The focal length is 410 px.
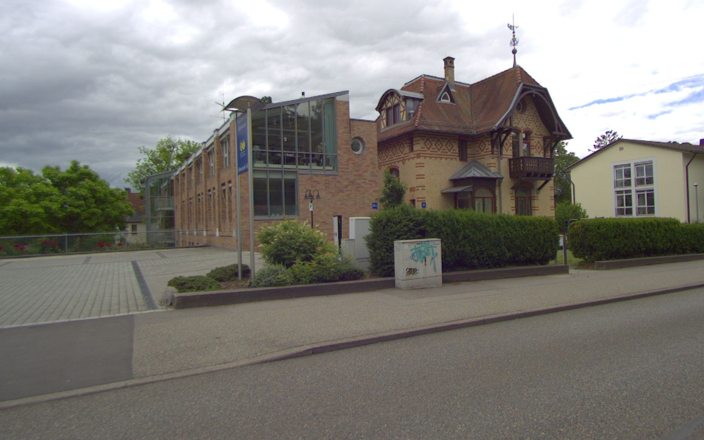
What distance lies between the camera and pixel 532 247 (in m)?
12.5

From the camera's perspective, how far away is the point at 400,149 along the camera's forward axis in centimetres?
2461

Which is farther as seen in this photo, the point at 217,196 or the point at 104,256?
the point at 217,196

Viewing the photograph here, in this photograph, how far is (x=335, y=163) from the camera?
2065 cm

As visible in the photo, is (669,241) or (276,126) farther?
(276,126)

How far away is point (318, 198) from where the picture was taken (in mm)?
20185

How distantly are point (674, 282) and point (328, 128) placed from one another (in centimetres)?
1525

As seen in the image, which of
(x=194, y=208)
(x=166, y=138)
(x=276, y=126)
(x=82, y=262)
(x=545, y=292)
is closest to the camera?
(x=545, y=292)

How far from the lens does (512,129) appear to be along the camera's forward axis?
25.4m

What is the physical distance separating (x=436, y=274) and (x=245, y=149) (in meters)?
5.02

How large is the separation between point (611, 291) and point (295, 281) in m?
6.96

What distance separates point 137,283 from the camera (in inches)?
387

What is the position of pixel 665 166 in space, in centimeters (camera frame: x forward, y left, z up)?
(4084, -3149, 518)

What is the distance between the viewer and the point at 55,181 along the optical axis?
3945cm

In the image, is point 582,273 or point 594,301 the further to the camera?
point 582,273

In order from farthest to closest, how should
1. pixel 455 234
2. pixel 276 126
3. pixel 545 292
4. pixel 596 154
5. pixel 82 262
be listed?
pixel 596 154 → pixel 276 126 → pixel 82 262 → pixel 455 234 → pixel 545 292

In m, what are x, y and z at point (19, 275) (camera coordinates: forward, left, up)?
(11.52, 9.08, -1.44)

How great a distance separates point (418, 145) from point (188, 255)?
13543 millimetres

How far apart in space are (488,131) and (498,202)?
406 centimetres

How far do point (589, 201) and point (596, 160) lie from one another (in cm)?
465

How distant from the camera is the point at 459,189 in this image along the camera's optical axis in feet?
74.8

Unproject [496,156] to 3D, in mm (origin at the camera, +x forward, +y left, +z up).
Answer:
(24262, -8578, 3628)

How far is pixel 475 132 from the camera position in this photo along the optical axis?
78.7 feet
